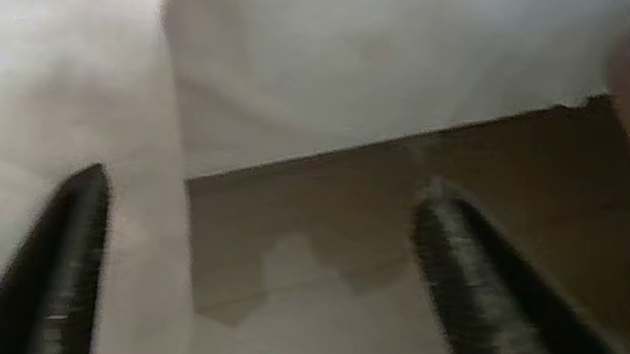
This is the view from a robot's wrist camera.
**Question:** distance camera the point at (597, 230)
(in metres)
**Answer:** approx. 0.699 m

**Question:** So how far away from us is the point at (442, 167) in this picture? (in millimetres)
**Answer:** approx. 698 mm

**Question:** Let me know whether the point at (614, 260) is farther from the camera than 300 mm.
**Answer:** yes

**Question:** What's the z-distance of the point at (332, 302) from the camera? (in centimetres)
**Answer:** approx. 65.9 cm

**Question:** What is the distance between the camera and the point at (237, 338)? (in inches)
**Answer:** approx. 25.1 in

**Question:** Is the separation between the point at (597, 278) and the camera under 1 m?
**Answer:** yes

